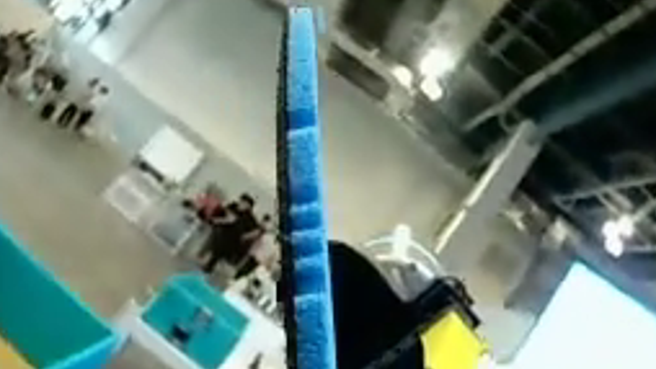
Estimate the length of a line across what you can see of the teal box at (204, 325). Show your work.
Physical size ≈ 28.2 cm
Opposite edges: (163, 290), (234, 350)
Size in the image = √((234 − 163)² + (350 − 290)²) = 93 px
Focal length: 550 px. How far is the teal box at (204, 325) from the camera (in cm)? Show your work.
Distance = focal length × physical size / size in the image = 550 × 28.2 / 93 = 166.8 cm
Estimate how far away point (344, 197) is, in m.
7.862
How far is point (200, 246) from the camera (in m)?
6.940
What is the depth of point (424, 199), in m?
7.948
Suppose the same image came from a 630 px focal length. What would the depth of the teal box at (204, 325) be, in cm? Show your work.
Distance = focal length × physical size / size in the image = 630 × 28.2 / 93 = 191.0 cm
